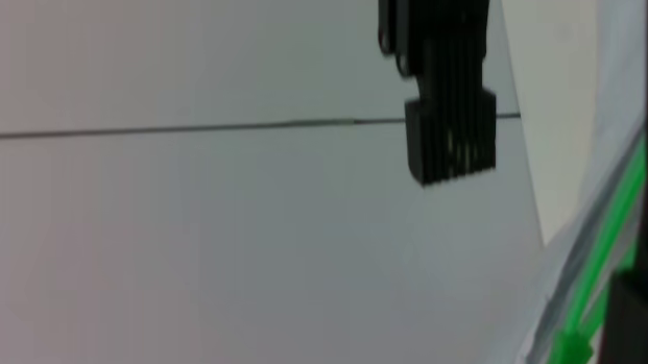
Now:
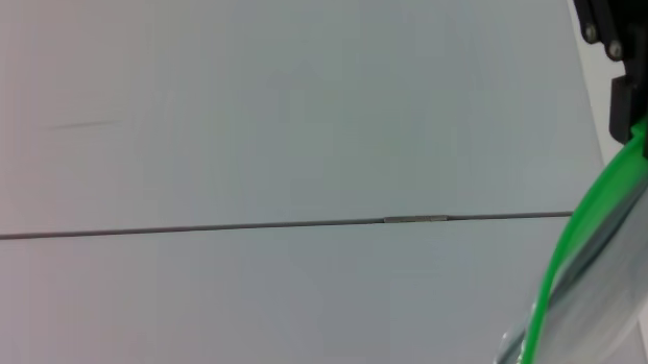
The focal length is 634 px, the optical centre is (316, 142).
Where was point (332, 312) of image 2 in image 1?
[234, 221]
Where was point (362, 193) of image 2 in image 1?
[267, 98]
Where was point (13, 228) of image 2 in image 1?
out of view
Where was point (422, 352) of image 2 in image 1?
[325, 257]
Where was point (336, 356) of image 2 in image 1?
[238, 264]
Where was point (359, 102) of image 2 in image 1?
[264, 1]
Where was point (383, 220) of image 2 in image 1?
[289, 127]
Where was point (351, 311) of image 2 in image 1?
[254, 219]
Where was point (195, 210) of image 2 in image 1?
[82, 115]
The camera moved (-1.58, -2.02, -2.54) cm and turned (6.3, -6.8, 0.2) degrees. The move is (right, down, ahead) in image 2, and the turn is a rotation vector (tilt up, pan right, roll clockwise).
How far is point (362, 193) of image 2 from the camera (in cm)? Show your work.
Same point in image 1: (267, 98)
Lens distortion: small
Without the rotation = (267, 98) rotated by (-6.3, 6.8, -0.2) degrees = (342, 168)
Disparity in y = 168 - 193 = -25 px
Pixels from centre = 168 - 142 = 26 px
Depth = (focal length * move down - pixels from centre * move ahead) / disparity = (634 * (-2.02) - 26 * (-2.54)) / (-25) = (-1280.68 - (-66.04)) / (-25) = -1214.64 / (-25) = 48.6 cm
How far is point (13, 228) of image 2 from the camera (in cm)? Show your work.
Same point in image 1: out of view, so can't triangulate
Depth by eye ≈ 47.2 cm
